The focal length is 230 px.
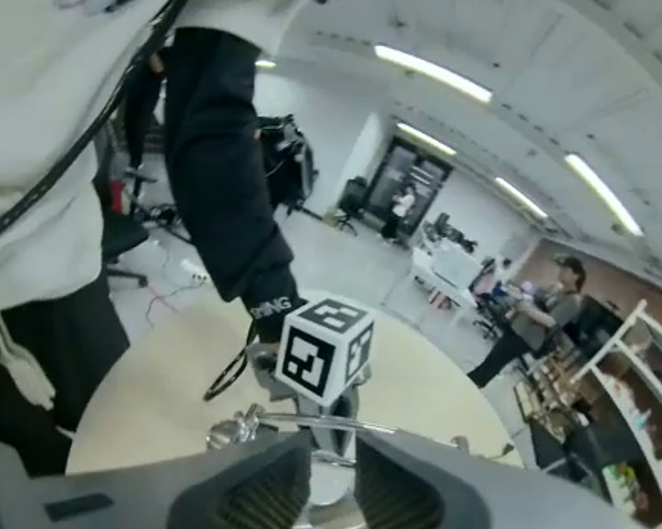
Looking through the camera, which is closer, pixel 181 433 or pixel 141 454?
pixel 141 454

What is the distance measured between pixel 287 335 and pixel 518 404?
11.417ft

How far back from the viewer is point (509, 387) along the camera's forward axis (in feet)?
7.671

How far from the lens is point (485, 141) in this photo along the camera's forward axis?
364.1 cm

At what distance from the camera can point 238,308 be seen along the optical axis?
1.813 ft

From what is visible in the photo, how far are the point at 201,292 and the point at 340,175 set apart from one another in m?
3.488

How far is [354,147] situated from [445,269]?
3.342 meters

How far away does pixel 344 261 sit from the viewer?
11.275ft

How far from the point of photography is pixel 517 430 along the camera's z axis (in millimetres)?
1684

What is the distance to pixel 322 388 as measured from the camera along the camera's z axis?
0.171 meters

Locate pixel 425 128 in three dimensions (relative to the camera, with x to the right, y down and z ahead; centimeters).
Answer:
(185.9, -281.9, 437.1)

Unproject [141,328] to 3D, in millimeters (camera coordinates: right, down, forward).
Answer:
(-1217, 355, 1197)

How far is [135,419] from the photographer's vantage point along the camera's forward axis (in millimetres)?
231

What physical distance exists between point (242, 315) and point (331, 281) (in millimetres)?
2249

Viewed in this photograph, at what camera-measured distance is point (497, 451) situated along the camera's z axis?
0.411 m

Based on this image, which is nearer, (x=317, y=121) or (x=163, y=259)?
(x=163, y=259)

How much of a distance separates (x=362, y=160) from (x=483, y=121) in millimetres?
2422

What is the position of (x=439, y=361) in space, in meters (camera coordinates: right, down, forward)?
(0.362, 0.307, 0.677)

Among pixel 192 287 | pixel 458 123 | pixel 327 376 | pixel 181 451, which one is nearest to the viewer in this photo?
pixel 327 376

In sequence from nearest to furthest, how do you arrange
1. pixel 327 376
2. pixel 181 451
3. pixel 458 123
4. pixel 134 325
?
pixel 327 376, pixel 181 451, pixel 134 325, pixel 458 123

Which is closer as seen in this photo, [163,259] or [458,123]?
[163,259]

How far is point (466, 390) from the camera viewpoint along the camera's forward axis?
60.2 centimetres

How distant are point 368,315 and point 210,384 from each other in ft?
1.067
